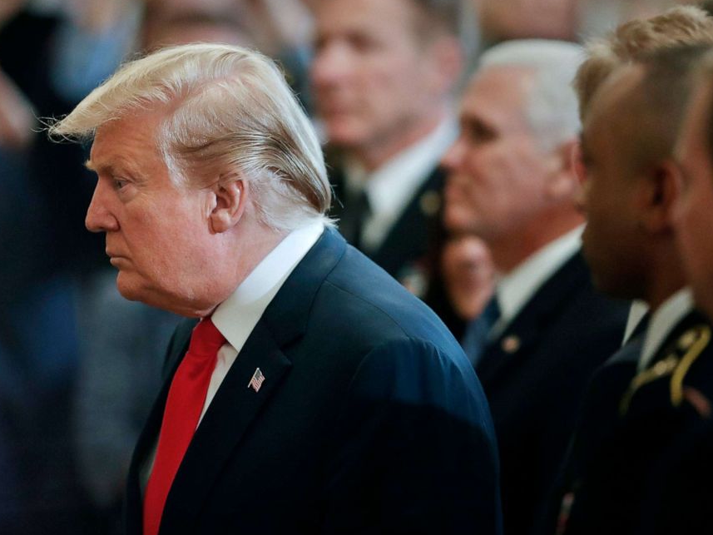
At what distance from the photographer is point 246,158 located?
4827 millimetres

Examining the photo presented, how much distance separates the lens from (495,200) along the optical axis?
7.35 m

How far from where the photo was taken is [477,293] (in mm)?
8786

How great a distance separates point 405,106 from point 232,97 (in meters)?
6.00

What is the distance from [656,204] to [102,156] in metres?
1.53

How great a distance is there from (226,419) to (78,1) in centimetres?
872

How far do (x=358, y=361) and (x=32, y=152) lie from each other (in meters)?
8.84

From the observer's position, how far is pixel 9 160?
13022 mm

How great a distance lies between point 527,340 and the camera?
629 centimetres

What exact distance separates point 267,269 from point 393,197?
17.9 ft

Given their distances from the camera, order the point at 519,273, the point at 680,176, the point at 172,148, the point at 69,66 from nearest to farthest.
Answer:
the point at 680,176, the point at 172,148, the point at 519,273, the point at 69,66

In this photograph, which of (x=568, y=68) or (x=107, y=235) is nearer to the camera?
(x=107, y=235)

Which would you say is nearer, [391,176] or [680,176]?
[680,176]

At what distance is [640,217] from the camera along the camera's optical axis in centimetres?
376

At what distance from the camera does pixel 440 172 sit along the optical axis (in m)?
9.83

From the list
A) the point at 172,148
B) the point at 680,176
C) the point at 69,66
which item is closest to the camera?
the point at 680,176

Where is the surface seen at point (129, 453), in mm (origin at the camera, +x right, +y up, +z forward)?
(-1225, -1001, 12573)

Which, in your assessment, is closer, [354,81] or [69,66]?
[354,81]

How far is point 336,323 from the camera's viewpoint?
4621 mm

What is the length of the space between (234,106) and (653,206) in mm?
1346

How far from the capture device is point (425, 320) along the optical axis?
4732mm

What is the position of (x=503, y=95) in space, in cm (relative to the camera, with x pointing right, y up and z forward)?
(48, 56, 754)

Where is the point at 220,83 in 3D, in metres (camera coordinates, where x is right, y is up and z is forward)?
(-0.29, 0.38, 4.88)
